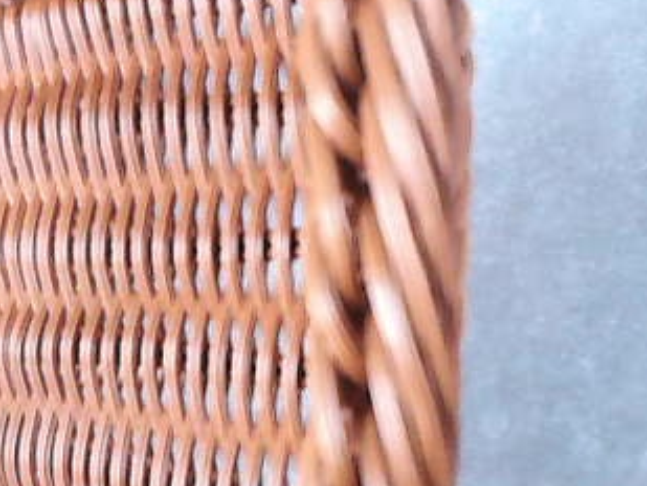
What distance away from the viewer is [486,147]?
41.9 centimetres

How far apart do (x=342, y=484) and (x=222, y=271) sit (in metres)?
0.113

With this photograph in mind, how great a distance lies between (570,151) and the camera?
1.322 ft

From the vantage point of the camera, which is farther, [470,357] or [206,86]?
[470,357]

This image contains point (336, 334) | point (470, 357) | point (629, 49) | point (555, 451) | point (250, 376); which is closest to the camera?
point (336, 334)

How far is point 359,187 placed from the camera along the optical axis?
0.097 m

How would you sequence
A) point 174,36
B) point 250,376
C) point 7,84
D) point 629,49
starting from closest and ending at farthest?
point 250,376 → point 174,36 → point 7,84 → point 629,49

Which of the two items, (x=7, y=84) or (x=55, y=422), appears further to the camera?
(x=7, y=84)

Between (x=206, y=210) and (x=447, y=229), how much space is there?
117 mm

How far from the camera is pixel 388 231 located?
0.299 ft

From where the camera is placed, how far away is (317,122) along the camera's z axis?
0.322 feet

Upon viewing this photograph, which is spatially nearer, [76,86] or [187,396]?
[187,396]

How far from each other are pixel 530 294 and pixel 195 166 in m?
0.209

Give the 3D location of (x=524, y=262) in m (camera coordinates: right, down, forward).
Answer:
(0.083, 0.008, 0.386)

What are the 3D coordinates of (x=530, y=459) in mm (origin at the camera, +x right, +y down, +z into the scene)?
(78, 82, 346)

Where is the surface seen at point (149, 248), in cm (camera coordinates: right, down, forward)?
(-3.8, 0.1, 21.0)

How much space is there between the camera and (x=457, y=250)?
93mm

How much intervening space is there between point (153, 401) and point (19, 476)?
1.73 inches

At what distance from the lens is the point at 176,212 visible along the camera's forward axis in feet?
0.680

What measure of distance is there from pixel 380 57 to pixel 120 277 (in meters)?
0.131

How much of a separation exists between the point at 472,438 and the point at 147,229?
0.193 metres

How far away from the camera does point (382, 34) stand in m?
0.094

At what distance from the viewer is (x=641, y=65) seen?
41.1cm
